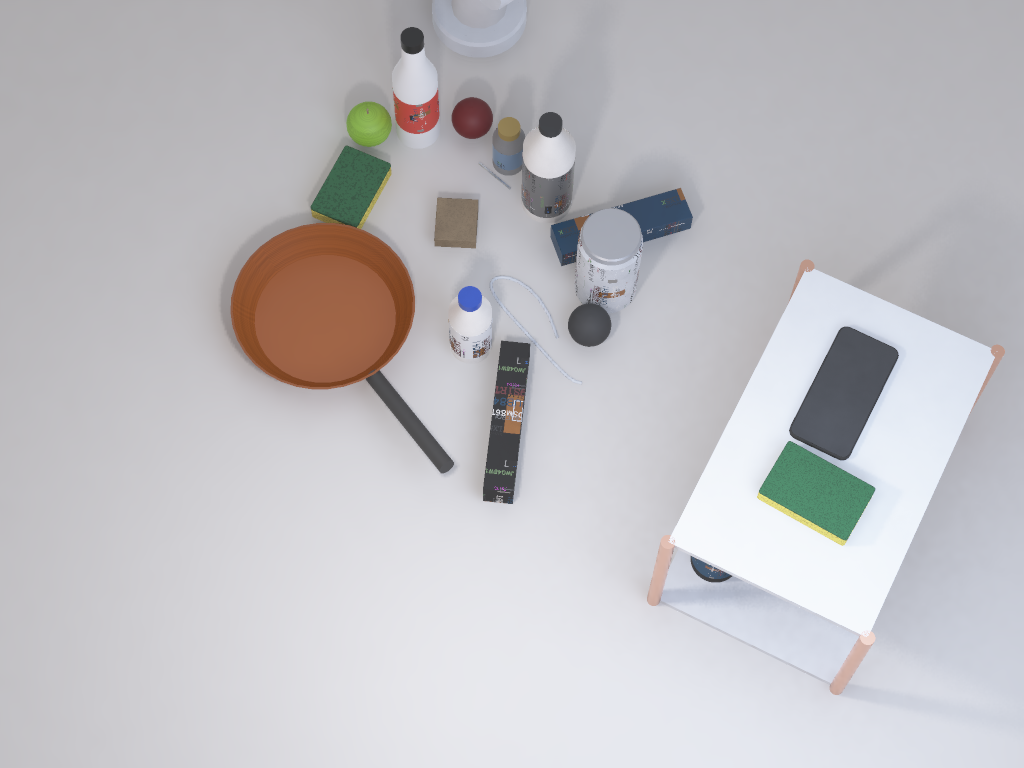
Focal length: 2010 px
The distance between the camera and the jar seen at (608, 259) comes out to 2.52m.
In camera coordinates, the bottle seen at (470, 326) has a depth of 2.53m.
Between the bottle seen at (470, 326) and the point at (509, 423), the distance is 0.13m.
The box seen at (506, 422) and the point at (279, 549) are 0.33m apart.
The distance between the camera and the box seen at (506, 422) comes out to 2.55m.
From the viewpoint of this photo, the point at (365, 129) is 2.71m away.
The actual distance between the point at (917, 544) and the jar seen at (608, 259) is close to 0.53m.
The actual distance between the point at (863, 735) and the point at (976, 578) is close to 0.25m.
